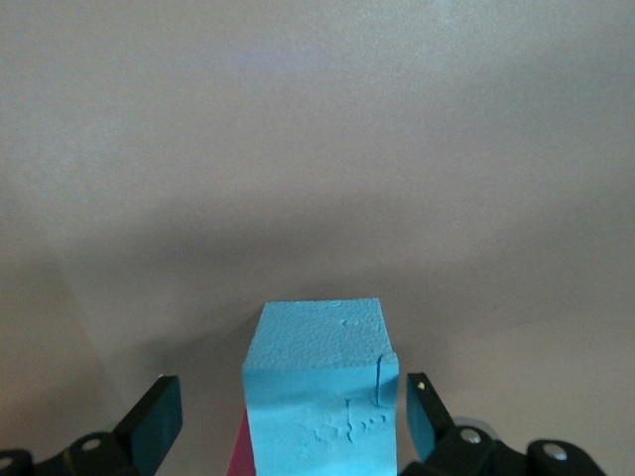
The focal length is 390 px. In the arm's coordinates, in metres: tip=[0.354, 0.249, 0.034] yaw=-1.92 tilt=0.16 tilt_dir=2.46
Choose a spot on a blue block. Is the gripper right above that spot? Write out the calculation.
Blue block: at (320, 369)
Going straight down, the gripper lands at: (294, 379)
Error right in the picture ≈ 0.012 m
Error up in the picture ≈ 0.018 m
Picture right, in the arm's axes = (cos(yaw), sin(yaw)) = (cos(-1.92), sin(-1.92)) = (-0.342, -0.940)
Picture up, in the arm's axes = (-sin(yaw), cos(yaw)) = (0.940, -0.342)
Move = error right * picture right + error up * picture up = 0.012 * (-0.342, -0.940) + 0.018 * (0.940, -0.342) = (0.013, -0.017) m
New position = tip + move = (0.354, 0.249) + (0.013, -0.017) = (0.367, 0.232) m
Distance to move = sqrt(0.013^2 + (-0.017)^2) = 0.021 m
Lined up (within 0.02 m)? 0.021 >= 0.02, so no
